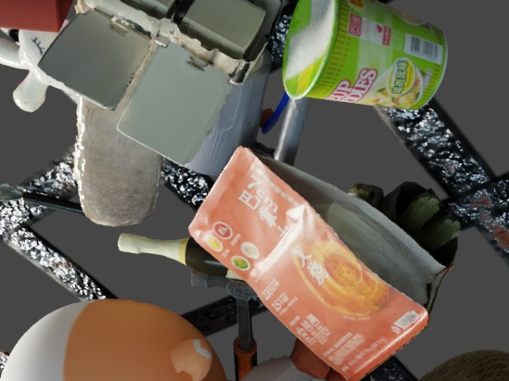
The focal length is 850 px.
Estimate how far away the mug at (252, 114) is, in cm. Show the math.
Opposite edges: (267, 52), (194, 172)
Actual span ≈ 12.5 cm
Span in pixels = √((267 - 194)² + (172 - 52)²) = 140 px
Depth = focal length · actual span / span in pixels = 850 · 12.5 / 140 = 75.9 cm
